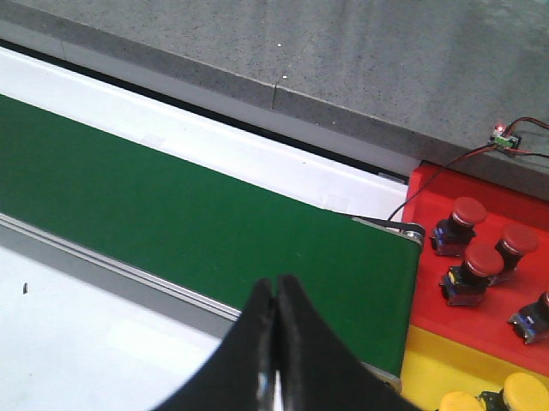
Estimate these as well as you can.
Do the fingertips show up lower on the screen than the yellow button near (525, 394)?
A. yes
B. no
B
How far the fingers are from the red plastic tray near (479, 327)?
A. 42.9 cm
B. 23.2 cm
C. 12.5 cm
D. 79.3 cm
A
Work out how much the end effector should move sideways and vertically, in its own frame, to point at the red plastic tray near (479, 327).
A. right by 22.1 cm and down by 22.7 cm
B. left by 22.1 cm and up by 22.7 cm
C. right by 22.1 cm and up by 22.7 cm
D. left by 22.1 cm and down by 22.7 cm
A
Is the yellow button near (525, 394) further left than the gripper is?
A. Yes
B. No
B
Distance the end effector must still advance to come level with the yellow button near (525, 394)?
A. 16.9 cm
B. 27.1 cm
A
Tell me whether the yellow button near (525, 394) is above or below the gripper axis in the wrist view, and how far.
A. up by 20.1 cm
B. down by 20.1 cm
B
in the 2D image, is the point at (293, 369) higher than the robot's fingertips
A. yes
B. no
B
